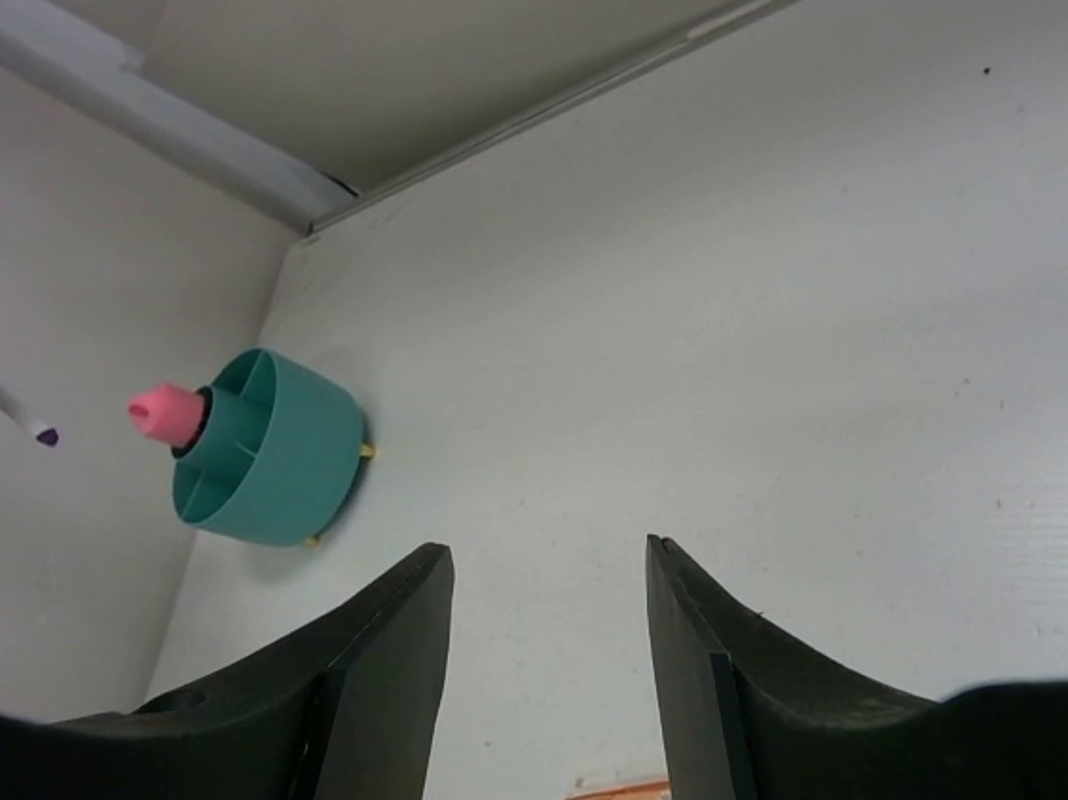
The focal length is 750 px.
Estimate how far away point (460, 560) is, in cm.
49.6
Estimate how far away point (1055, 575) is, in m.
0.284
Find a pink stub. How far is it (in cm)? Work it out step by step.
Pixel: (167, 412)
Edges: (132, 400), (199, 425)
Apparent size = √((199 - 132)² + (425 - 400)²) = 72 px
Actual size ≈ 4.8 cm
Depth = focal length × actual size / apparent size = 750 × 4.8 / 72 = 50.0 cm
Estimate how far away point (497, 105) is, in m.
0.697
